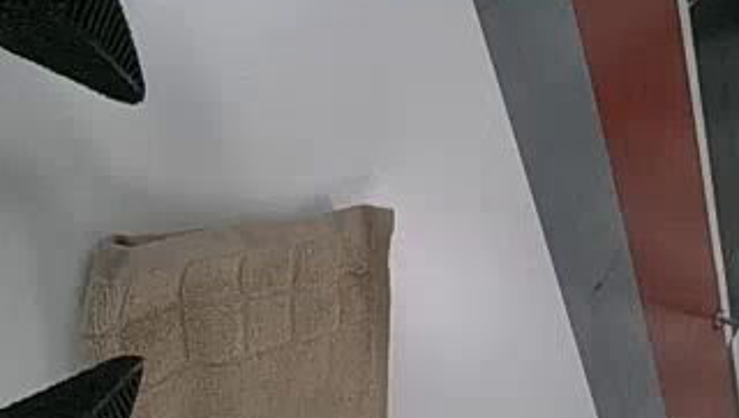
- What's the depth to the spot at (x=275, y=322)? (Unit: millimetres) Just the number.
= 260
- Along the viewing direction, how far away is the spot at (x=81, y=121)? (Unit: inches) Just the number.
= 8.2
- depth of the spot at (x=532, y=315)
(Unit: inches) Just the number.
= 16.5
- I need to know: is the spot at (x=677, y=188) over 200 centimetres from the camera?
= yes
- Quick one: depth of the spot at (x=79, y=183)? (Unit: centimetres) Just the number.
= 21.0
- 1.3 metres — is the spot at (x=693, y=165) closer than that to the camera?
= no
